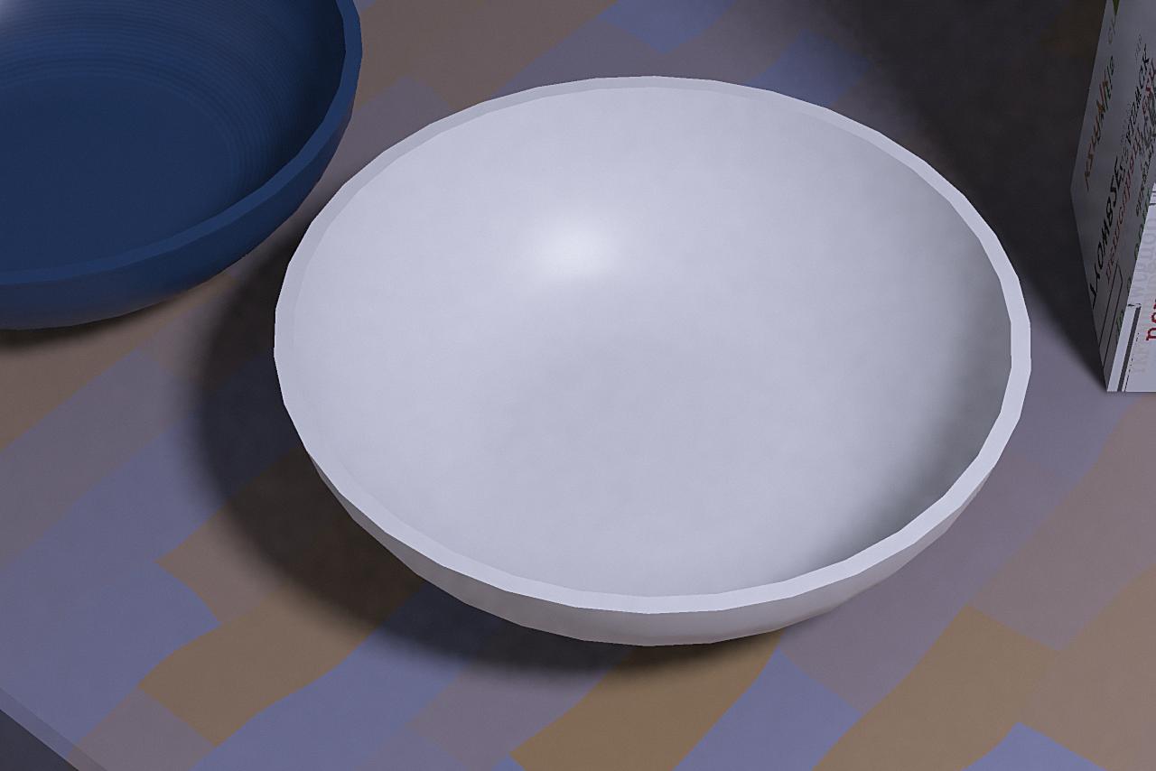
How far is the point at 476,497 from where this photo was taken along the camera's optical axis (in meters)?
0.402

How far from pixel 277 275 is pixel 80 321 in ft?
0.142

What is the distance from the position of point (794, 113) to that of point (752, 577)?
0.084 m

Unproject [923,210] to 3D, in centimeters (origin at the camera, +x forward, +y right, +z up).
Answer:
(41.1, 5.8, 2.9)

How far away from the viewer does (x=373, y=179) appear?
41.0 cm

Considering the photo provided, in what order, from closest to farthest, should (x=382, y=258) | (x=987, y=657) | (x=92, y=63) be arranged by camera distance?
(x=987, y=657), (x=382, y=258), (x=92, y=63)

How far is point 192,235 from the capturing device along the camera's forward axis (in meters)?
0.403

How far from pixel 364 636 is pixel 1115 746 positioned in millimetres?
118

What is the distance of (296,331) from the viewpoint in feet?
1.268

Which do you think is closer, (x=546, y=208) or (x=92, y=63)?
(x=546, y=208)

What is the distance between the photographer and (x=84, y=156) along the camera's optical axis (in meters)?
0.461

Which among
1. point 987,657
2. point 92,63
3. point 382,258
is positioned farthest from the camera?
point 92,63

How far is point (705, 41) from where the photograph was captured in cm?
49.1

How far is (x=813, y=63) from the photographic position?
0.486m

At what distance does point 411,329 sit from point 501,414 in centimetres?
2.1

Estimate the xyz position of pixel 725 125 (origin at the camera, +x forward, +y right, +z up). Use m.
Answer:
(0.428, 0.026, 0.045)

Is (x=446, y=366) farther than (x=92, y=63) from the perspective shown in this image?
No

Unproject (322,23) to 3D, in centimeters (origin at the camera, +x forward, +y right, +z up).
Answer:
(45.4, -4.7, 6.7)

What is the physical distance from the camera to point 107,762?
37.1 cm

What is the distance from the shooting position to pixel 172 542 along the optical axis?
40.1 centimetres

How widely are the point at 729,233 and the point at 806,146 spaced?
21 millimetres

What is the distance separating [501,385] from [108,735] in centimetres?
9.1
